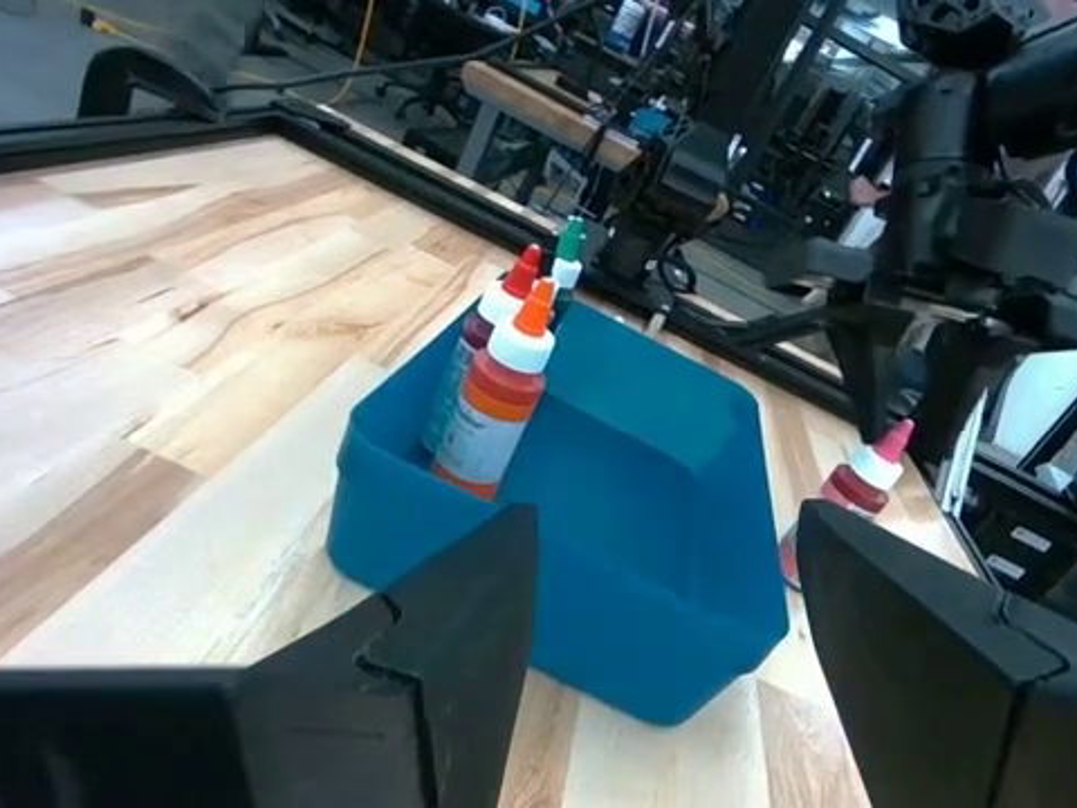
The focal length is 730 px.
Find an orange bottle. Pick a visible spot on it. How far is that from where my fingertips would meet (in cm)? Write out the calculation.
Where the fingertips would meet: at (675, 537), depth ≈ 11.0 cm
Orange bottle: at (501, 391), depth ≈ 32.1 cm
Ahead = object depth - fingertip depth = 32.1 - 11.0 = 21.1 cm
Right of the fingertips ≈ -5.7 cm
Down from the fingertips ≈ -2.7 cm
Distance = sqrt(ahead^2 + right^2 + down^2) = sqrt(21.1^2 + (-5.7)^2 + (-2.7)^2) = 22.0 cm
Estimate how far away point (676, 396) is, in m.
0.498
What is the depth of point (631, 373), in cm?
49.5
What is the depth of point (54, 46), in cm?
285.5
